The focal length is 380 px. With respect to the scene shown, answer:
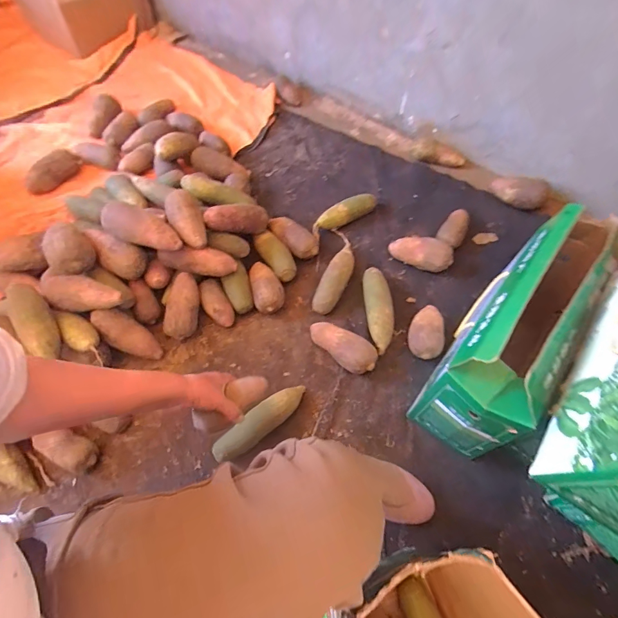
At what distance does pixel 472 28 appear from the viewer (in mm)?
858

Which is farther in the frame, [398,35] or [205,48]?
[205,48]

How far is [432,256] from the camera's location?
35.18 inches

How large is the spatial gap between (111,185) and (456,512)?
103.6 cm

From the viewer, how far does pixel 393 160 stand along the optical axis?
3.626 feet

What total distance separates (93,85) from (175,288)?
0.86m

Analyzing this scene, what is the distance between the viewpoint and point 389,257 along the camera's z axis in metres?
0.95

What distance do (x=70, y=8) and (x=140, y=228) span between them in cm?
85.6

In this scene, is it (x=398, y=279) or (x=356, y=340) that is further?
(x=398, y=279)

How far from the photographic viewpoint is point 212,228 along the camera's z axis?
32.54 inches

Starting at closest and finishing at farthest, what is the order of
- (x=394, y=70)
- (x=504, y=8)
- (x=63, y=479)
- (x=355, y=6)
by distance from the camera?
(x=63, y=479)
(x=504, y=8)
(x=355, y=6)
(x=394, y=70)

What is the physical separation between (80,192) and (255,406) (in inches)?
29.41

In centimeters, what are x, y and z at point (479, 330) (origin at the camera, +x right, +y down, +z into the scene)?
(24.7, 3.1, 54.9)

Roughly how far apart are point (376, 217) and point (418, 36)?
46.7 centimetres

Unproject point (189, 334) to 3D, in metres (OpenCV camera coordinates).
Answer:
(-0.261, 0.055, 0.827)

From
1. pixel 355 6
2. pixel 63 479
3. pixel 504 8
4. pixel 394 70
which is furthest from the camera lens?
pixel 394 70

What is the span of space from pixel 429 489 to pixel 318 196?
0.78 meters

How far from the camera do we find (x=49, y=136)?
3.547ft

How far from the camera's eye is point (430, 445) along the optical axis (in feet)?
2.46

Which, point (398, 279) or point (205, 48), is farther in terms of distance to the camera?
point (205, 48)

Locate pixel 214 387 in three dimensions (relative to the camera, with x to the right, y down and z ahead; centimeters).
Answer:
(-13.5, 11.2, 54.1)

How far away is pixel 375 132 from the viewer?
1174mm

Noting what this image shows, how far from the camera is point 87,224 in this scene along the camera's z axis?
89.0cm
